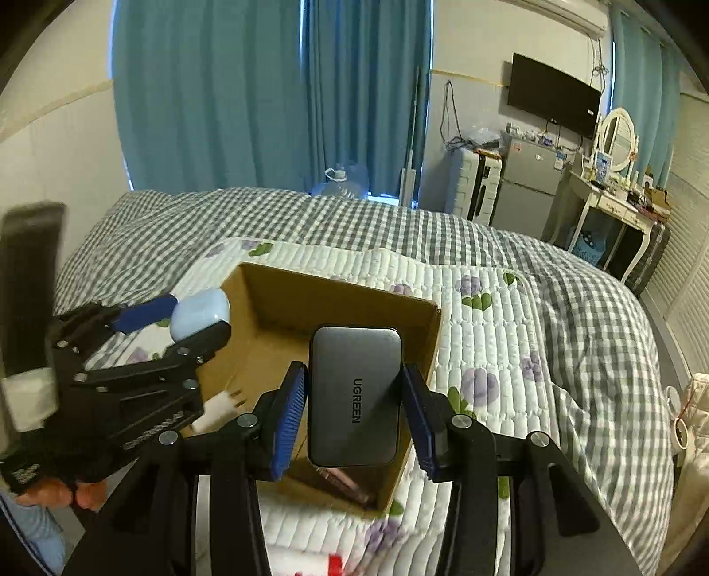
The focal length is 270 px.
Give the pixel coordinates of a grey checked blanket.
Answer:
(597,310)

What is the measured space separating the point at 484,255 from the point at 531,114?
5.935ft

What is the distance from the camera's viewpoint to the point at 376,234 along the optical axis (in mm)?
481

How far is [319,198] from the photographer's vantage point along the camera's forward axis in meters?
0.583

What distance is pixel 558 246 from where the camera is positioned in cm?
168.5

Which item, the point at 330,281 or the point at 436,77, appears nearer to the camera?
the point at 330,281

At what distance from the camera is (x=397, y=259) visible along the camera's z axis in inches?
16.49

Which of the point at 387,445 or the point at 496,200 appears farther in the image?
the point at 496,200

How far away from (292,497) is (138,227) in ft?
1.857

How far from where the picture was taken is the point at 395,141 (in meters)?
1.860

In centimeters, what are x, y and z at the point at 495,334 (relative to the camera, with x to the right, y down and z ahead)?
(17.8, 4.6, 31.1)

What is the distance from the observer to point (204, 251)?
0.433 metres

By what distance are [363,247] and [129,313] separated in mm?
369

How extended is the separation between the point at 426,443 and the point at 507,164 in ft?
5.791

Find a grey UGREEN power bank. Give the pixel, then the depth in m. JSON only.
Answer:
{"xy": [354, 394], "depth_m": 0.107}

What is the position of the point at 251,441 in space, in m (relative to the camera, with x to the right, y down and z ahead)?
(-0.029, 0.041, 0.066)

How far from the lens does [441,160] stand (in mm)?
1807

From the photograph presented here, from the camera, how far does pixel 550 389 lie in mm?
231

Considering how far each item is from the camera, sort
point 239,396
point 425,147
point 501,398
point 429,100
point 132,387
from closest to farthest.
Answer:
point 132,387 < point 501,398 < point 239,396 < point 429,100 < point 425,147
